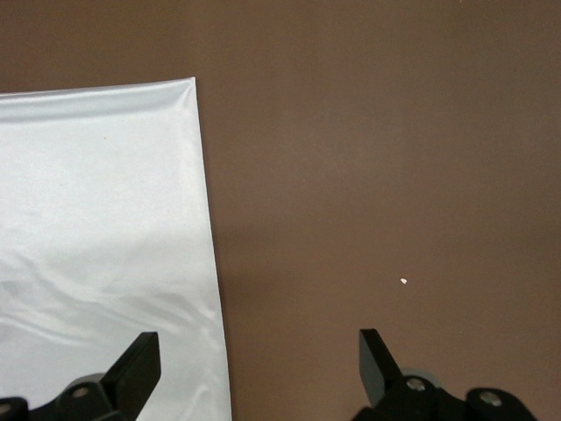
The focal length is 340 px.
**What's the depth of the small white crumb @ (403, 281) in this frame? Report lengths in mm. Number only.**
557

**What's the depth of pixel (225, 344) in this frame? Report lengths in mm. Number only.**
547

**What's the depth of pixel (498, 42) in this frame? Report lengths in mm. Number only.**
538

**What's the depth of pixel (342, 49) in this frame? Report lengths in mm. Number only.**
530

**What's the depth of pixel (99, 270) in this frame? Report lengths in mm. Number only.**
534

